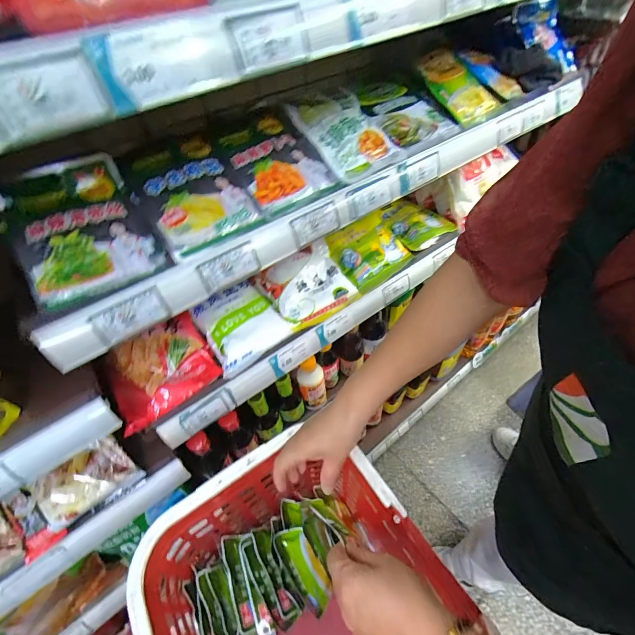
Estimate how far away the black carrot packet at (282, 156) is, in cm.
40.2
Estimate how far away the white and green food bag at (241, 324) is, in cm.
51.6
